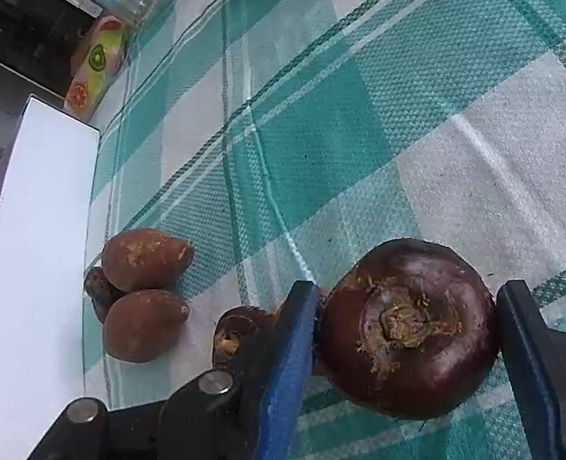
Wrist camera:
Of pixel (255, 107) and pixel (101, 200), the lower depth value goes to pixel (255, 107).
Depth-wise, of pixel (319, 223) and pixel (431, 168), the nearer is pixel (431, 168).
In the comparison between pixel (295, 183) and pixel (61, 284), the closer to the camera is pixel (295, 183).
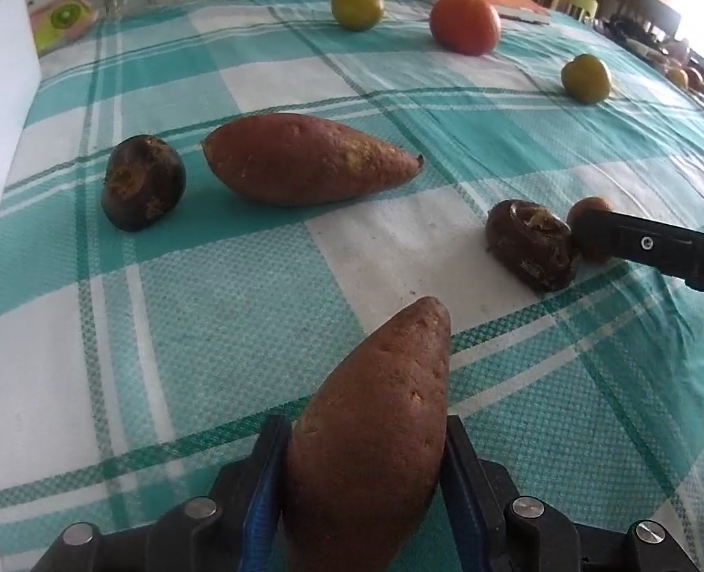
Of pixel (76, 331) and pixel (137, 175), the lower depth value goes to pixel (76, 331).
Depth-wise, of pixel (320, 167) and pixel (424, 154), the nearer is pixel (320, 167).
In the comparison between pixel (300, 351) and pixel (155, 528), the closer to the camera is pixel (155, 528).
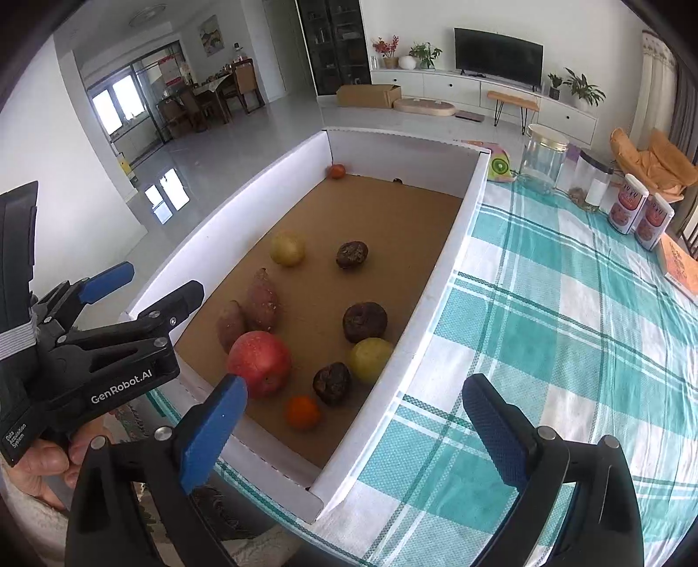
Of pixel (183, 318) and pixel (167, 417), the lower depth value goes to pixel (183, 318).
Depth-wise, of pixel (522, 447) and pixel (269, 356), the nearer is pixel (522, 447).
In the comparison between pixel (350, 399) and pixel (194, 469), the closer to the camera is pixel (194, 469).
